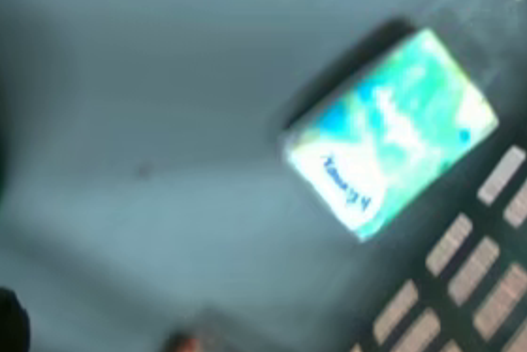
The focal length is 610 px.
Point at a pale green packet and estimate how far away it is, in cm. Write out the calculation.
Location: (407, 117)
Endpoints: (318, 193), (464, 72)
Size in pixels = sqrt((464 - 318)^2 + (193 - 72)^2) = 190 px
Physical size: about 7.5 cm
Depth = focal length * physical size / size in pixels = 610 * 7.5 / 190 = 24.1 cm
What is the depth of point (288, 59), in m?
0.259
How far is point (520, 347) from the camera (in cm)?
19.2
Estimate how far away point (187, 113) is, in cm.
25.6
